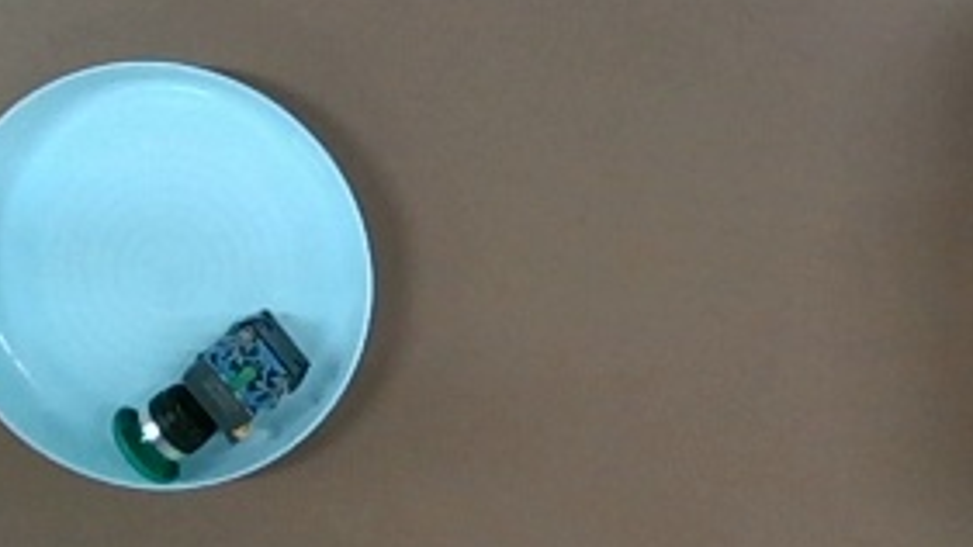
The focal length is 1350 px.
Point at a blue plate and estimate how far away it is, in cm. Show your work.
Location: (150, 205)
Edges: (0, 120), (309, 428)
Span in the image = sqrt((309 - 0)^2 + (428 - 120)^2) = 436 px
Real span ≈ 18.6 cm
Distance from the camera = focal length * real span / span in the image = 1350 * 18.6 / 436 = 57.6 cm
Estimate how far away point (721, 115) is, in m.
0.57
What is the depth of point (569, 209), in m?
0.58
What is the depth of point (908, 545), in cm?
59.7
